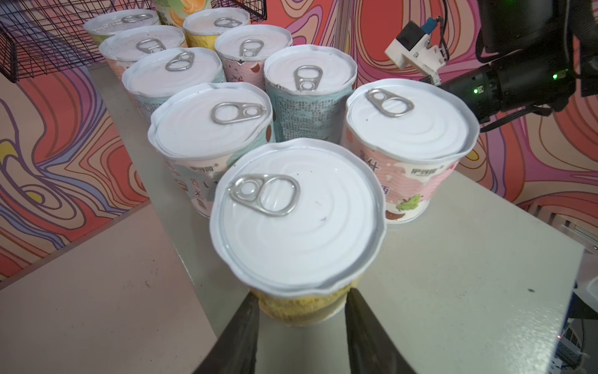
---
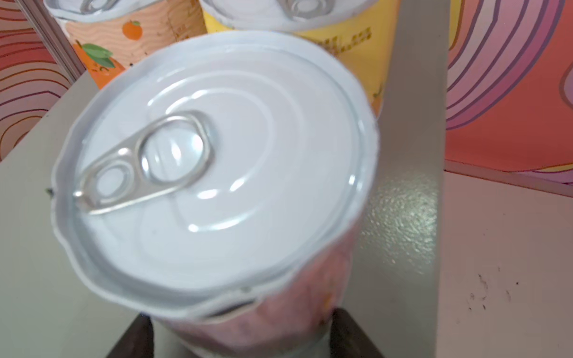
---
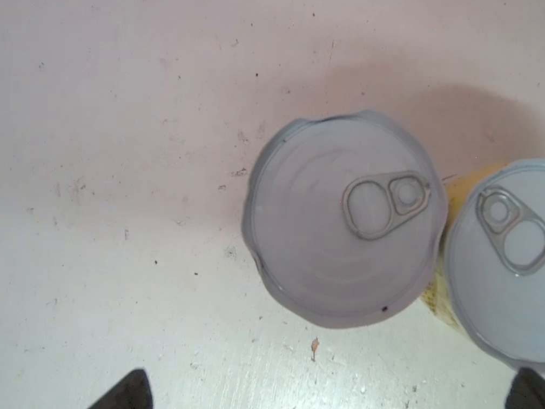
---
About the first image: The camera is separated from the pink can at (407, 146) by 4 inches.
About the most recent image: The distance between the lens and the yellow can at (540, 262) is 5 inches.
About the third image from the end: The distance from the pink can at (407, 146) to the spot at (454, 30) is 24 inches.
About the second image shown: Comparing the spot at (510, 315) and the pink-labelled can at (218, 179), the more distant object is the spot at (510, 315).
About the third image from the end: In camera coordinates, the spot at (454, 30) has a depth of 20 inches.
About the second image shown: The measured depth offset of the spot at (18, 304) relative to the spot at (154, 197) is 2 inches.
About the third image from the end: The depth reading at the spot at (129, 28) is 9 inches.
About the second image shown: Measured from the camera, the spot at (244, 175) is 3 inches away.
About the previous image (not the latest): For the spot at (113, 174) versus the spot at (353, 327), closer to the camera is the spot at (113, 174).
